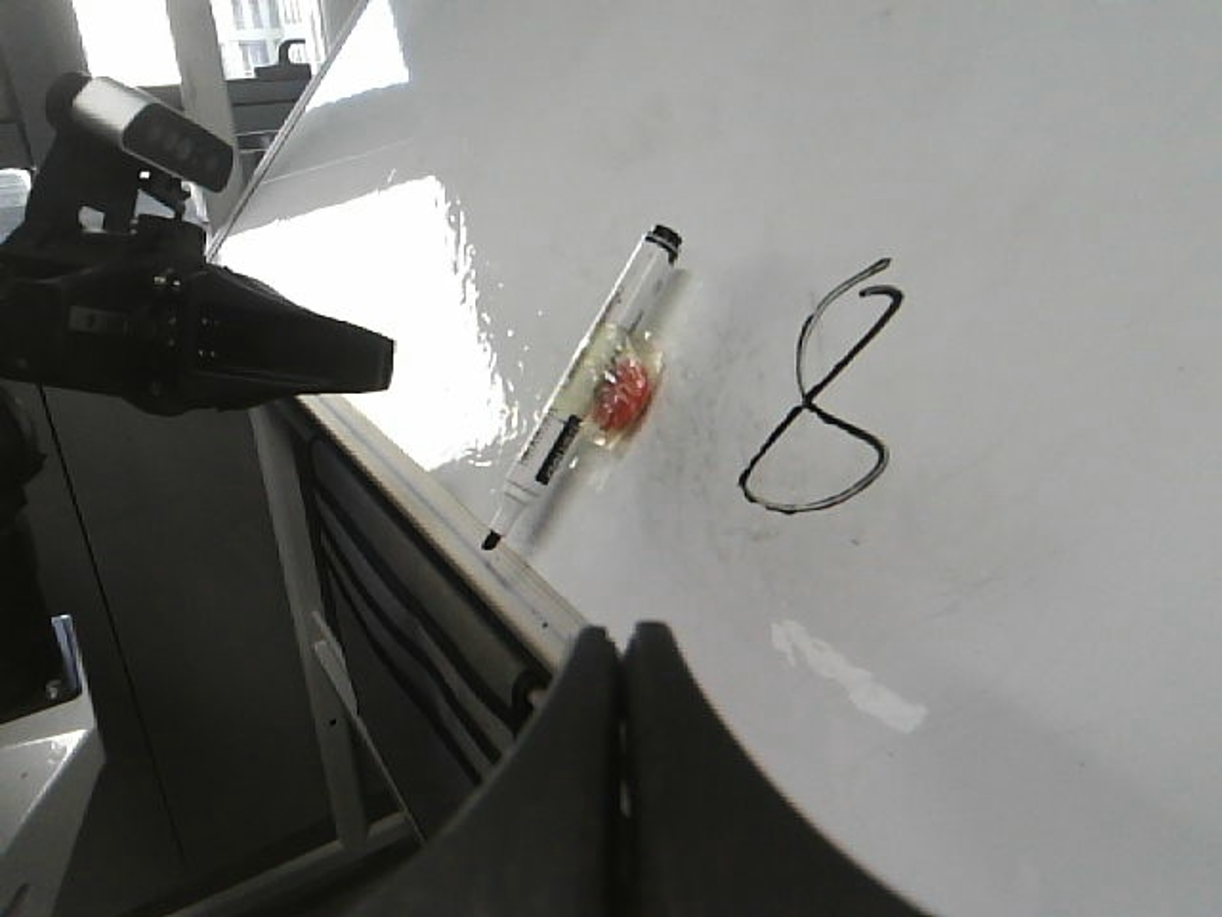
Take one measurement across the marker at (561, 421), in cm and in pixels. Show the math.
Physical span ≈ 14.9 cm
Edge pixels: (488, 549), (671, 231)
Span in pixels = sqrt((671 - 488)^2 + (549 - 231)^2) = 367 px
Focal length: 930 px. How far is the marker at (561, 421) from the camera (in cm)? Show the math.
Distance = focal length * physical span / span in pixels = 930 * 14.9 / 367 = 37.8 cm
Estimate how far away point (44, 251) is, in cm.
34.9
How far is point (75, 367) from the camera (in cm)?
33.2
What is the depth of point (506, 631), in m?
0.362
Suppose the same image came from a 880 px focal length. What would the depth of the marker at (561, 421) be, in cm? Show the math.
Distance = focal length * physical span / span in pixels = 880 * 14.9 / 367 = 35.7 cm
